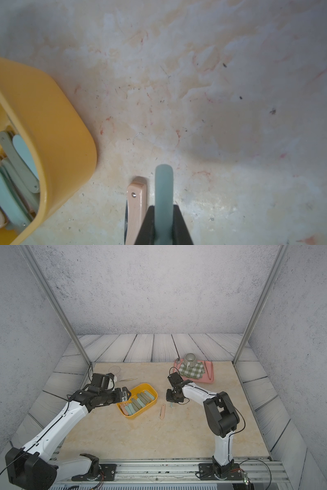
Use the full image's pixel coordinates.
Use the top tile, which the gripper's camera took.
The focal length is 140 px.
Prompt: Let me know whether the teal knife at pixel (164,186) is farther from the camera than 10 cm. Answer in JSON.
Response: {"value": false}

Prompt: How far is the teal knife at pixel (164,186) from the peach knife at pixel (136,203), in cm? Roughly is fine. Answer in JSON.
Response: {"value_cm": 8}

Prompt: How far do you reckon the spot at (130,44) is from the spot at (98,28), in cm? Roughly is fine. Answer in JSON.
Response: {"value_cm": 4}

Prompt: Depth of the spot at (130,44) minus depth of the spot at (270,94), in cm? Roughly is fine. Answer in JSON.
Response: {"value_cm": 3}

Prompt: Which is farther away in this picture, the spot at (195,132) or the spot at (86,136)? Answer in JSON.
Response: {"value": "spot at (86,136)"}

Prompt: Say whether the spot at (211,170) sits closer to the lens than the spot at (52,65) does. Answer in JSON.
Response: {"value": true}

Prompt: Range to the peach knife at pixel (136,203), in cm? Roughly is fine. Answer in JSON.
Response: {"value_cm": 14}

